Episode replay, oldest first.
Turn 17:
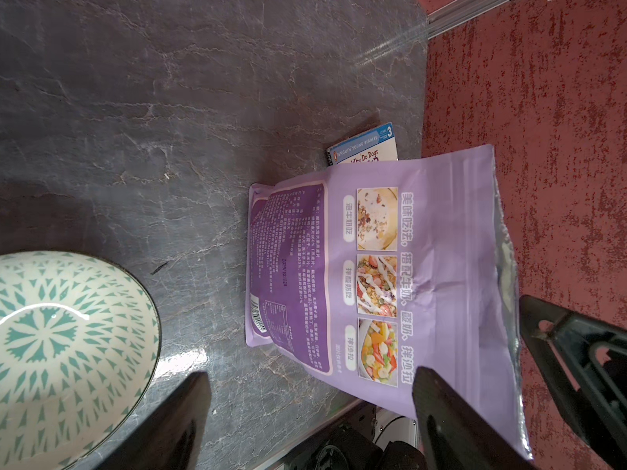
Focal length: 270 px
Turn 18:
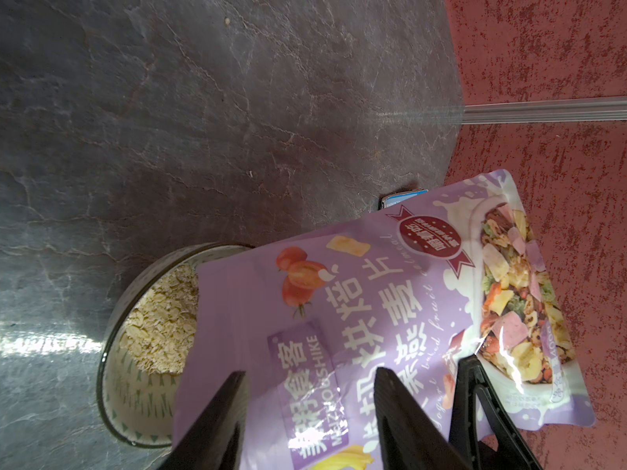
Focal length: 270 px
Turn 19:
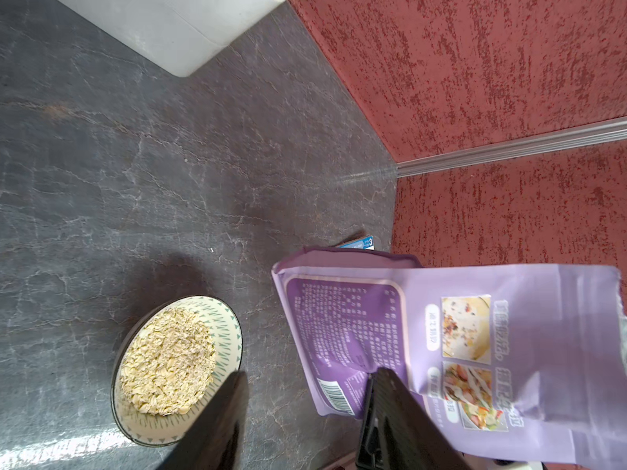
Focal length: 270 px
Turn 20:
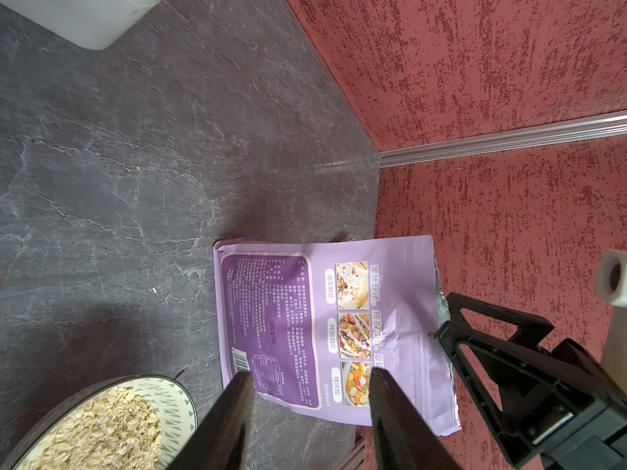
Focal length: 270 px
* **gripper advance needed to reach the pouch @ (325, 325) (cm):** 11.8
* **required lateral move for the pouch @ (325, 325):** right
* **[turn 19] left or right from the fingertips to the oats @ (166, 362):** left
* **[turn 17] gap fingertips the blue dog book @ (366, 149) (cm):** 37.1
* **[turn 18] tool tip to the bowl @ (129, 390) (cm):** 11.8
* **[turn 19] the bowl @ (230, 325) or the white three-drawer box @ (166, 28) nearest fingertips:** bowl
